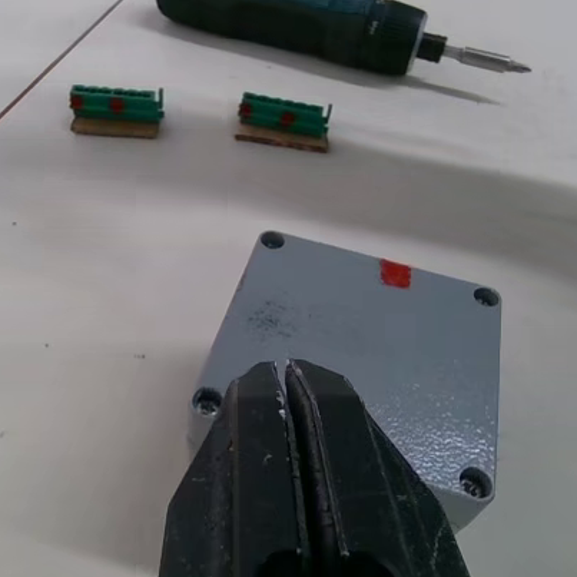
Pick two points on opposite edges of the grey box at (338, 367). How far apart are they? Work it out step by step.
True size ~ 7.3 cm
Opposite edges: (218, 332), (498, 415)
Size in pixels = sqrt((498 - 218)**2 + (415 - 332)**2) = 292 px
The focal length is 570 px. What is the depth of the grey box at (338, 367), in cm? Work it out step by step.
Depth = focal length * true size / size in pixels = 570 * 7.3 / 292 = 14.2 cm
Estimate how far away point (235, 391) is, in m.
0.080
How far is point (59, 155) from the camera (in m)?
0.275
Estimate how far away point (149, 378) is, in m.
0.200
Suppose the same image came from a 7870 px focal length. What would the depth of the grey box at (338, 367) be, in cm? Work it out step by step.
Depth = focal length * true size / size in pixels = 7870 * 7.3 / 292 = 196.8 cm
